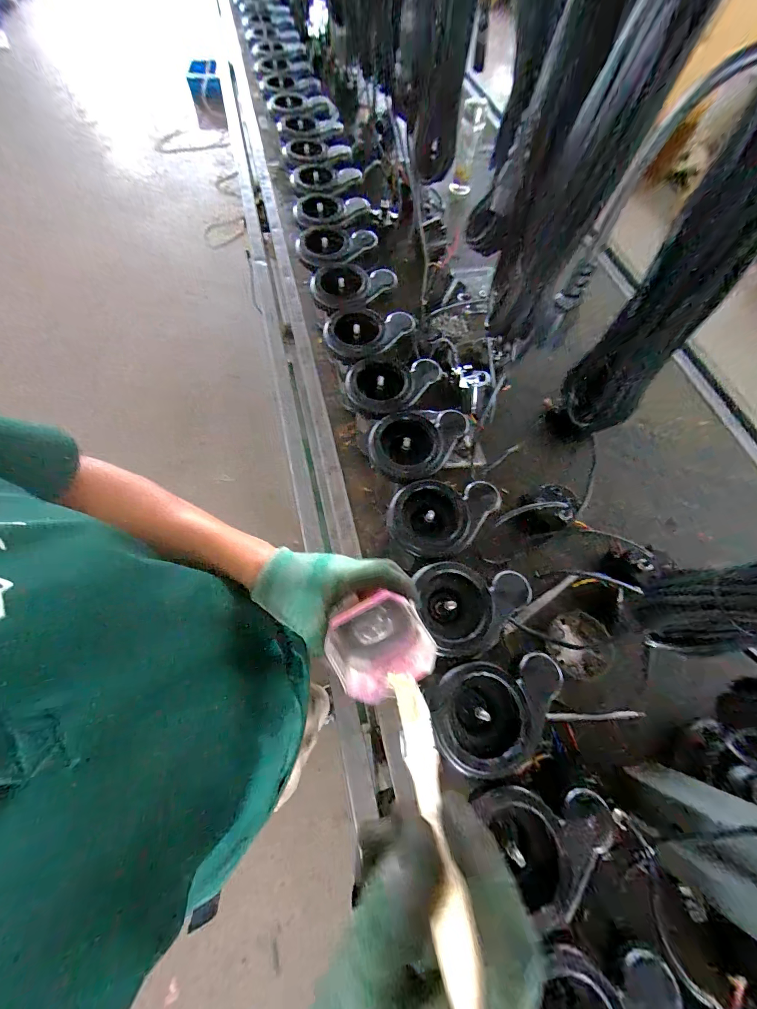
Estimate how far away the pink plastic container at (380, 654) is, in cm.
34.6
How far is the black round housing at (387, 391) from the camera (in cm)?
61.4
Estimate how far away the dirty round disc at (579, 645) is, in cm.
58.2
